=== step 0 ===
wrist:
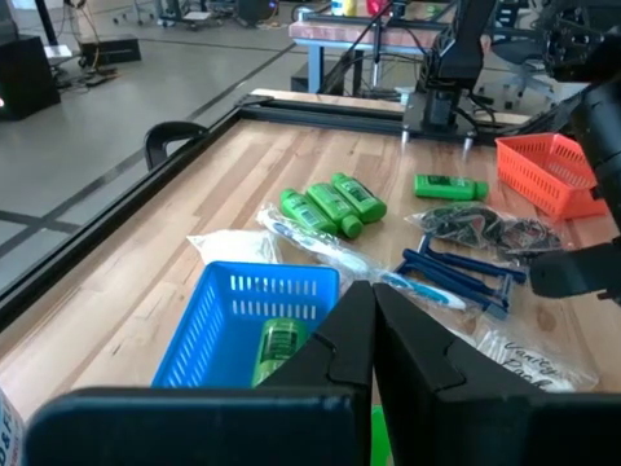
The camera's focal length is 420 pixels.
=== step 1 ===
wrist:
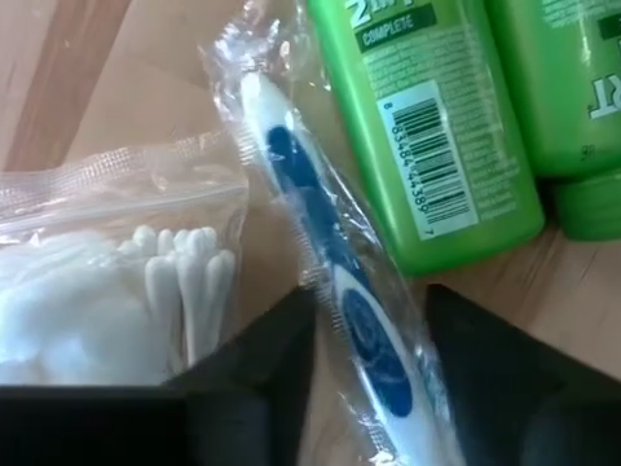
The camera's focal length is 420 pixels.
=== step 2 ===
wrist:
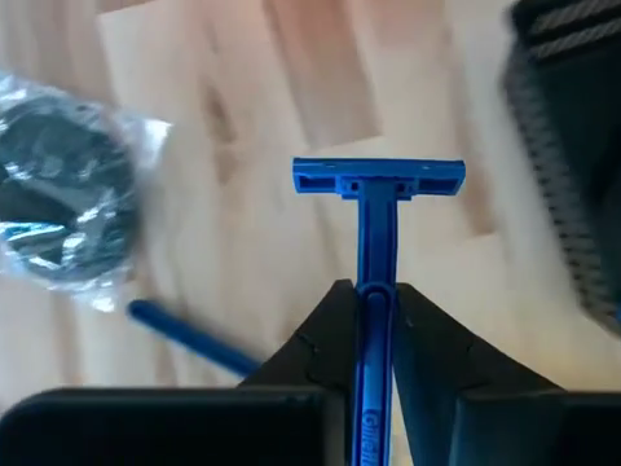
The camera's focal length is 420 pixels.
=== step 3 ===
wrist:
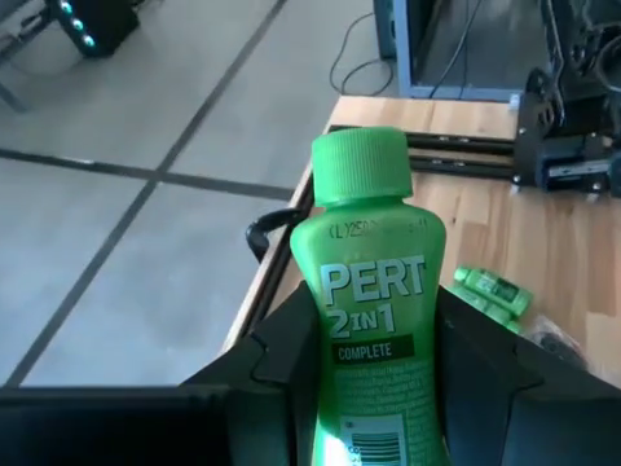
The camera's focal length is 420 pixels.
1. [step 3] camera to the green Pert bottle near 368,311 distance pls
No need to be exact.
Depth: 8 centimetres.
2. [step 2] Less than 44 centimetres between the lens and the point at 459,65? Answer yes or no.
yes
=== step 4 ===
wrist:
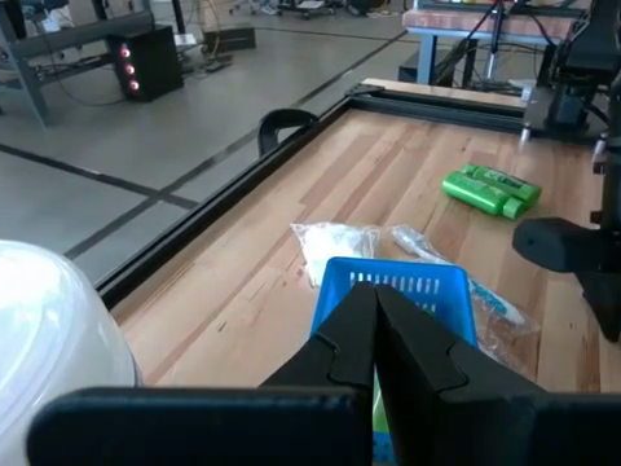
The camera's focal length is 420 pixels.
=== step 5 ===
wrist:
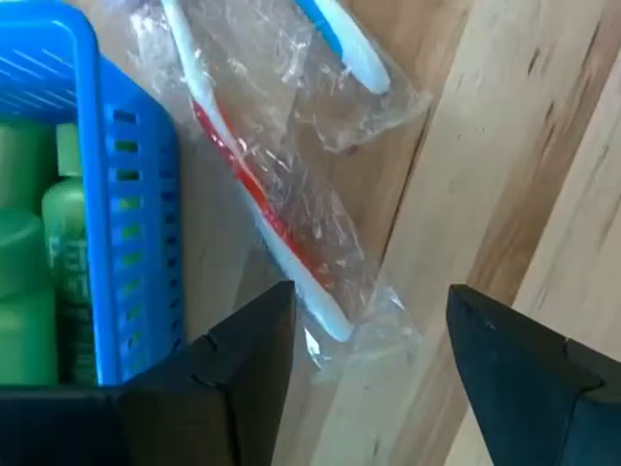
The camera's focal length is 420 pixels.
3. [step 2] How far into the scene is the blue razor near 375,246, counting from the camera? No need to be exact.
I'd estimate 10 centimetres.
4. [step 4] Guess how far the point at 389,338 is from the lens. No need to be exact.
That's 8 centimetres.
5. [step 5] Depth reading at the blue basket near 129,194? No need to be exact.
About 10 centimetres from the camera.
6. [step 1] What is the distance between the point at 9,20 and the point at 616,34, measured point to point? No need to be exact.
Estimated: 15 centimetres.
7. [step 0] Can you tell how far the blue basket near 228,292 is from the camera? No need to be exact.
About 37 centimetres.
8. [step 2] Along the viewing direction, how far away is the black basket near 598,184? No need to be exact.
Roughly 22 centimetres from the viewpoint.
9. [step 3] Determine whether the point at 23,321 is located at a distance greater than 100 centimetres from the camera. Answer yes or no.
yes
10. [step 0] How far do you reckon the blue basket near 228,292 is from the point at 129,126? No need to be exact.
approx 336 centimetres
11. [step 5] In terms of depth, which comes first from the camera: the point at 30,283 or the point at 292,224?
Closer: the point at 30,283
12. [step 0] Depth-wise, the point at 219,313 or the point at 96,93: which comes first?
The point at 219,313.
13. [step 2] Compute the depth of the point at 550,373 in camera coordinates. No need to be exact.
Somewhere near 21 centimetres.
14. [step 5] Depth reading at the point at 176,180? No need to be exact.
Depth: 14 centimetres.
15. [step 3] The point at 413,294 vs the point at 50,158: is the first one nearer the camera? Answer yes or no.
yes
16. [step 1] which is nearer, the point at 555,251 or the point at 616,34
The point at 616,34 is closest.
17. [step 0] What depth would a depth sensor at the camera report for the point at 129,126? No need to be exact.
Around 333 centimetres.
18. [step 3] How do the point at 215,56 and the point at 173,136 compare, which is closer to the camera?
The point at 173,136 is nearer.
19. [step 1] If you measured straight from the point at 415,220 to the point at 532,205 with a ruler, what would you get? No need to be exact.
Looks like 3 centimetres.
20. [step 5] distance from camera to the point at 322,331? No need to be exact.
Somewhere near 14 centimetres.
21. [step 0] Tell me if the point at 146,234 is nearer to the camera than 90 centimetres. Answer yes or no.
yes
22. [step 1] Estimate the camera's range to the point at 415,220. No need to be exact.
It's roughly 9 centimetres from the lens.
